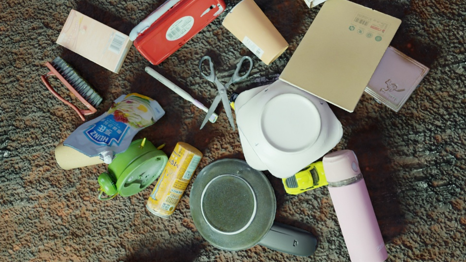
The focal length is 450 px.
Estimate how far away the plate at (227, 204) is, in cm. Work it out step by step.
Opposite edges: (233, 158), (233, 251)
Physical span ≈ 18.1 cm
Apparent span = 251 - 158 = 93 px
Distance = focal length × physical span / apparent span = 450 × 18.1 / 93 = 87.6 cm
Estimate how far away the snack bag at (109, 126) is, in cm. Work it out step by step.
Opposite edges: (65, 169), (150, 97)
Physical span ≈ 21.6 cm
Apparent span = √((150 - 65)² + (169 - 97)²) = 111 px
Distance = focal length × physical span / apparent span = 450 × 21.6 / 111 = 87.6 cm
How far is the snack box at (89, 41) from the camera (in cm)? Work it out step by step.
Opposite edges: (63, 25), (126, 56)
Physical span ≈ 15.3 cm
Apparent span = √((126 - 63)² + (56 - 25)²) = 70 px
Distance = focal length × physical span / apparent span = 450 × 15.3 / 70 = 98.4 cm
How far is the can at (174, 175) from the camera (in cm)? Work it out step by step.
Opposite edges: (191, 145), (156, 215)
Physical span ≈ 15.7 cm
Apparent span = √((191 - 156)² + (215 - 145)²) = 78 px
Distance = focal length × physical span / apparent span = 450 × 15.7 / 78 = 90.6 cm
